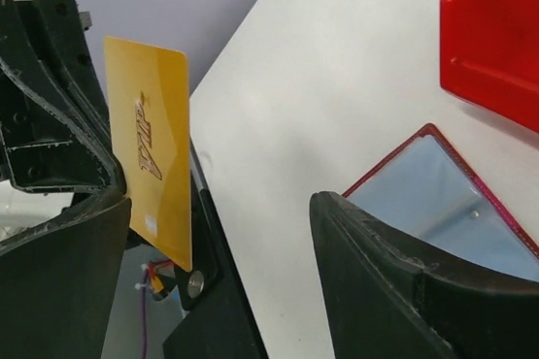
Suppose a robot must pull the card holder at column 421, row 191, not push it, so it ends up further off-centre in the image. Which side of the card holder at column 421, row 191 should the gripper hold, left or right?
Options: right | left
right
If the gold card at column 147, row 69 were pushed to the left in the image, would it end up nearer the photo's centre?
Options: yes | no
no
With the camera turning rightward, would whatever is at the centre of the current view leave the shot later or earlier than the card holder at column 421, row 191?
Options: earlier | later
earlier
